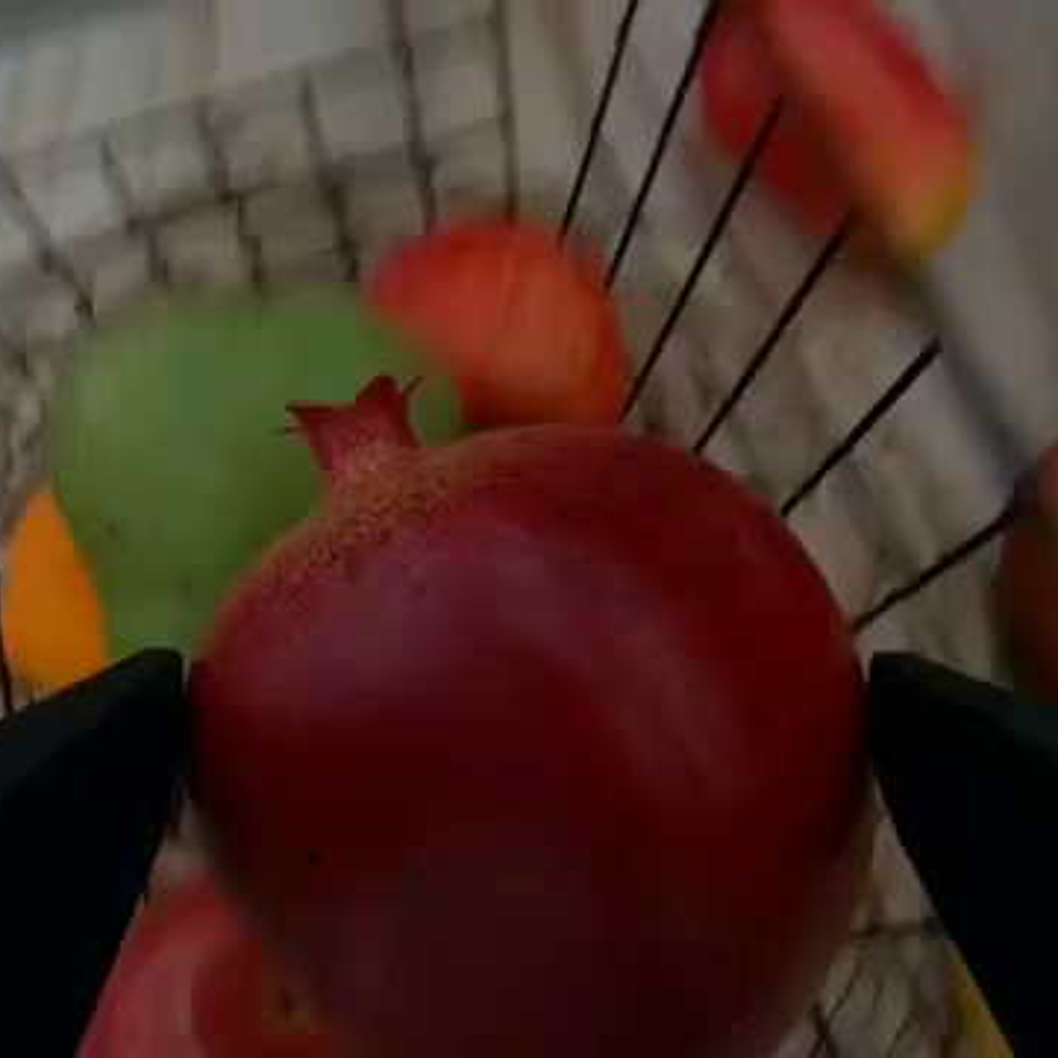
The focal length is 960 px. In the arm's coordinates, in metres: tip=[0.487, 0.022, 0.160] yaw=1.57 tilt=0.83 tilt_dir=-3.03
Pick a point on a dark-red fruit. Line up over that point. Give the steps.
Dark-red fruit: at (524, 736)
Going straight down, the gripper lands at: (545, 704)
Offset right in the image ~ -0.001 m
Offset up in the image ~ -0.011 m
Image right, in the arm's axes = (cos(yaw), sin(yaw)) = (cos(1.57), sin(1.57)) = (0.001, 1.000)
Image up, in the arm's axes = (-sin(yaw), cos(yaw)) = (-1.000, 0.001)
Move = offset right * image right + offset up * image up = -0.001 * (0.001, 1.000) + (-0.011) * (-1.000, 0.001) = (0.011, -0.001) m
Goal = tip + move = (0.487, 0.022) + (0.011, -0.001) = (0.498, 0.021) m
Distance to move = sqrt(0.011**2 + (-0.001)**2) = 0.011 m
Already lined up (within 0.02 m)? 0.011 < 0.02, so yes
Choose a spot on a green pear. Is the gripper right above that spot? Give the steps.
Green pear: at (171, 442)
Going straight down, the gripper lands at: (545, 704)
Offset right in the image ~ -0.066 m
Offset up in the image ~ 0.061 m
Image right, in the arm's axes = (cos(yaw), sin(yaw)) = (cos(1.57), sin(1.57)) = (0.001, 1.000)
Image up, in the arm's axes = (-sin(yaw), cos(yaw)) = (-1.000, 0.001)
Move = offset right * image right + offset up * image up = -0.066 * (0.001, 1.000) + 0.061 * (-1.000, 0.001) = (-0.061, -0.066) m
Goal = tip + move = (0.487, 0.022) + (-0.061, -0.066) = (0.426, -0.044) m
Distance to move = sqrt((-0.061)**2 + (-0.066)**2) = 0.090 m
Lined up (within 0.02 m)? 0.090 >= 0.02, so no
